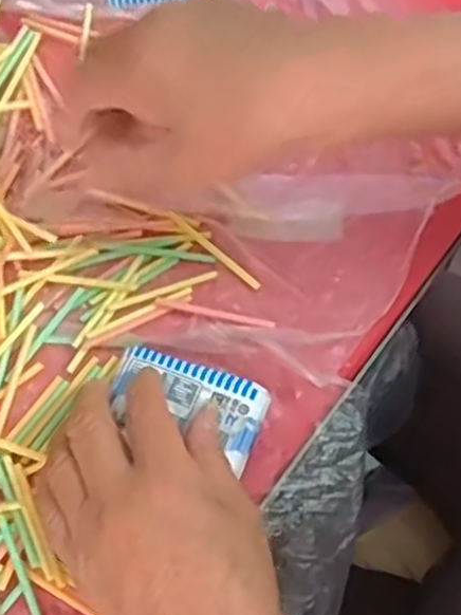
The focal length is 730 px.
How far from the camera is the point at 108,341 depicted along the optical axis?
1.219ft

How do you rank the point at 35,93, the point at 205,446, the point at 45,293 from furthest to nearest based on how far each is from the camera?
the point at 35,93, the point at 45,293, the point at 205,446

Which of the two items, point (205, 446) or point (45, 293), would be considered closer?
point (205, 446)

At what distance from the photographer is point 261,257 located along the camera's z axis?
1.309ft

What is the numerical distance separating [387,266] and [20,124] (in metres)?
0.221

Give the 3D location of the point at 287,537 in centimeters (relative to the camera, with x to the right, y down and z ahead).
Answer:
(2.7, 11.0, 33.9)

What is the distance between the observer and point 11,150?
1.389 feet

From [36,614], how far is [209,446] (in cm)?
11.3

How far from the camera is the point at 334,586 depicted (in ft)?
1.116

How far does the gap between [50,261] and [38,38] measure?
0.476ft

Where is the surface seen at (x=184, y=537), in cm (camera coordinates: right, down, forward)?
(-1.8, 8.8, 27.1)

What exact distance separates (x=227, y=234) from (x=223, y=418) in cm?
10.6

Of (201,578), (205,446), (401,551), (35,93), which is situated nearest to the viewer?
(201,578)

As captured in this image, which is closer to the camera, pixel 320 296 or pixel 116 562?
pixel 116 562

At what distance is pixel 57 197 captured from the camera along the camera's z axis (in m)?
0.401

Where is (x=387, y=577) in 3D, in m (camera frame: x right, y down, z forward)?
(0.111, 0.194, 0.508)

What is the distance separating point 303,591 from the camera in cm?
33.6

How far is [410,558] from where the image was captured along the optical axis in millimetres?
516

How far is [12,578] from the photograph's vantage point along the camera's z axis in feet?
1.061

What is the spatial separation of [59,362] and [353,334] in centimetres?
15.1

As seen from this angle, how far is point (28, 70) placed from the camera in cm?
44.2

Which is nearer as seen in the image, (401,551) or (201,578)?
(201,578)

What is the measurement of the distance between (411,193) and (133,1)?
0.210m
